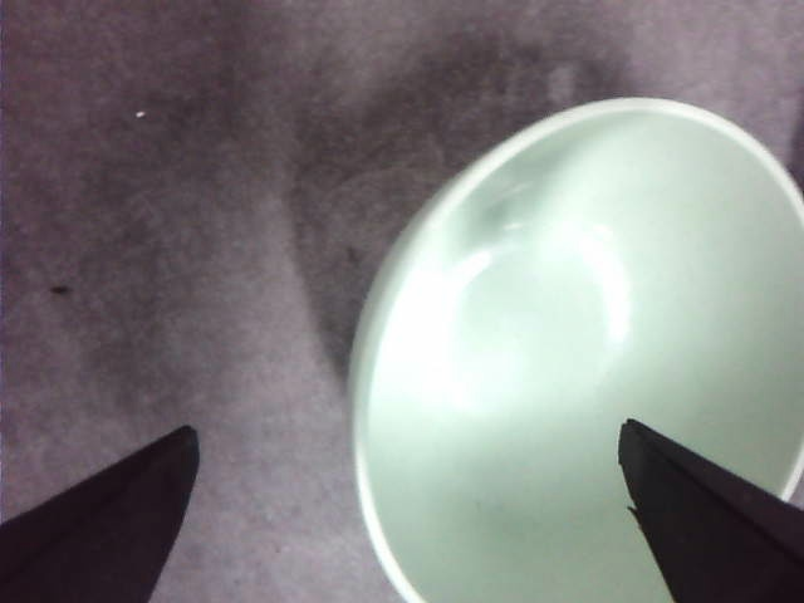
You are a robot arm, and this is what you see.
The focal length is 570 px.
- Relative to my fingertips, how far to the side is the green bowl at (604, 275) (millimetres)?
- From here, 62 millimetres to the right.
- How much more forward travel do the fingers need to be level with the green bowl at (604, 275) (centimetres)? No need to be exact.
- 7 centimetres along the approach axis.
